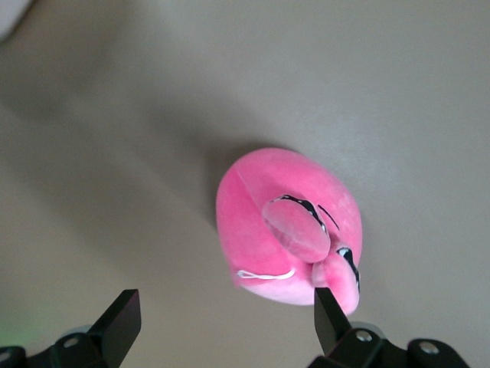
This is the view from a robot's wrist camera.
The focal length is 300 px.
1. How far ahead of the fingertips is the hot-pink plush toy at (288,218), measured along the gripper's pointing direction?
Around 54 millimetres
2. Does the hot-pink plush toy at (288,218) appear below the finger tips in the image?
No
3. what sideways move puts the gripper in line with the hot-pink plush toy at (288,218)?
Right: 41 millimetres
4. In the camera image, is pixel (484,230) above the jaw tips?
Yes
